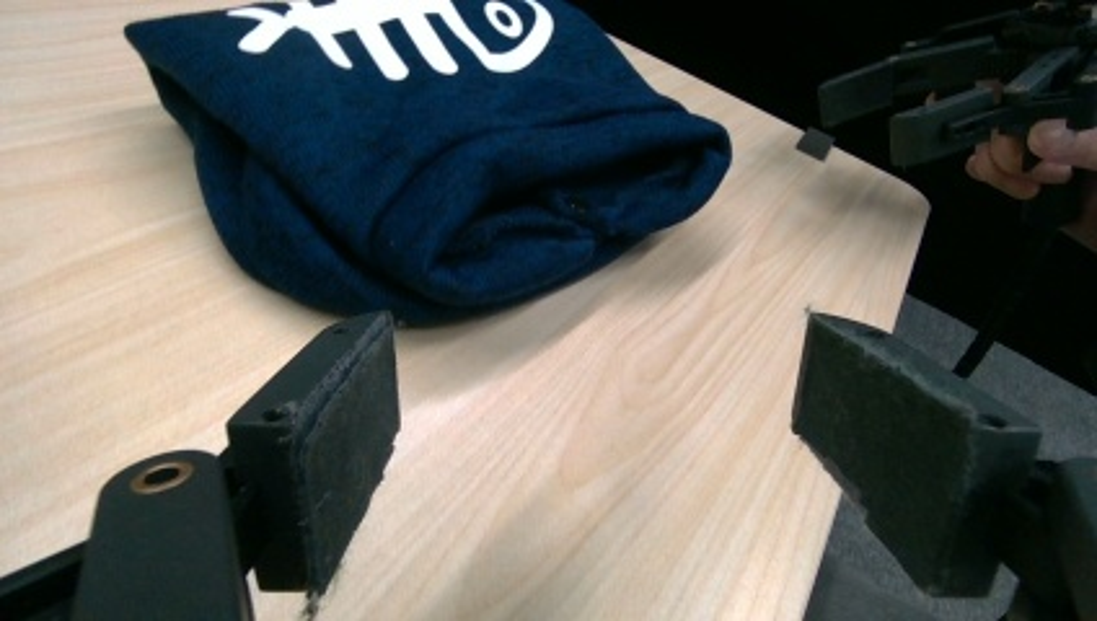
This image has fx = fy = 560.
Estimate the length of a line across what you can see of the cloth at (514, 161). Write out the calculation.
Physical size ≈ 20.3 cm
Endpoints: (195, 161), (728, 161)
Apparent size = 728 - 195 = 533 px
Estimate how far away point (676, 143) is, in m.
0.230
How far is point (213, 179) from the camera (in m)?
0.187
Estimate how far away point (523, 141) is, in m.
0.200
